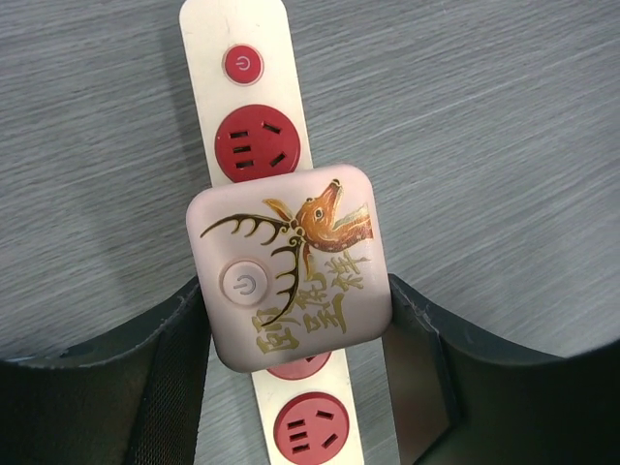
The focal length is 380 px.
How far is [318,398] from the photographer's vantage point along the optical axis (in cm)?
17.7

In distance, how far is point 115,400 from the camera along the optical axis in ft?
0.215

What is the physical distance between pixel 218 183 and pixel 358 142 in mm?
90

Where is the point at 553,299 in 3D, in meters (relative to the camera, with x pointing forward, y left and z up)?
(0.265, -0.171, -0.046)

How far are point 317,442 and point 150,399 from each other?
124 millimetres

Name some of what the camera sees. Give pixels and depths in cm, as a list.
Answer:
- cream socket strip (254, 145): 16.0 cm
- plug (292, 266): 11.5 cm

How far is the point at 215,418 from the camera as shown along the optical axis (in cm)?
19.8

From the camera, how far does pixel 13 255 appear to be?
16.7 centimetres

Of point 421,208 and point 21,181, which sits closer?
point 21,181

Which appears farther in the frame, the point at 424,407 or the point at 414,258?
the point at 414,258

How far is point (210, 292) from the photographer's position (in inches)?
4.45

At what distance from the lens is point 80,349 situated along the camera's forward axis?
7.8 centimetres

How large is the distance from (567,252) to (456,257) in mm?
94

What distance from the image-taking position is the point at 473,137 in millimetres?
236

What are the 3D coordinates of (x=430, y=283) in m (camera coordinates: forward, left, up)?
(0.233, -0.073, -0.030)

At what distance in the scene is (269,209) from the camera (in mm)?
114

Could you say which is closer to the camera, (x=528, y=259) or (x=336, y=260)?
(x=336, y=260)
